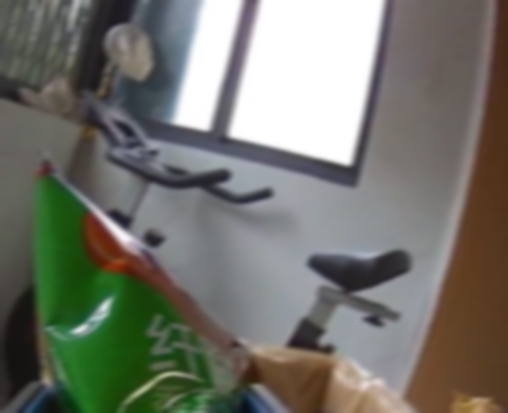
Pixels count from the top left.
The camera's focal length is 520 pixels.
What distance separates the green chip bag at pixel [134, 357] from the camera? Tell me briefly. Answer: I'd estimate 0.11 m.
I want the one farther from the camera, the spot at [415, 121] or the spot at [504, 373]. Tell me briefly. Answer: My answer is the spot at [415, 121].
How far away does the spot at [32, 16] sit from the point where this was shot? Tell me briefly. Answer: It's about 1.65 m away.
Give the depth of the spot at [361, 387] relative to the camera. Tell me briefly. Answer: Maybe 0.46 m.
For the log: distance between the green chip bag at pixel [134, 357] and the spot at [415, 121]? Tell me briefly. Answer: I'd say 1.45 m.
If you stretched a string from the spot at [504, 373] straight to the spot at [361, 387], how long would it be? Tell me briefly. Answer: I'd say 0.44 m.
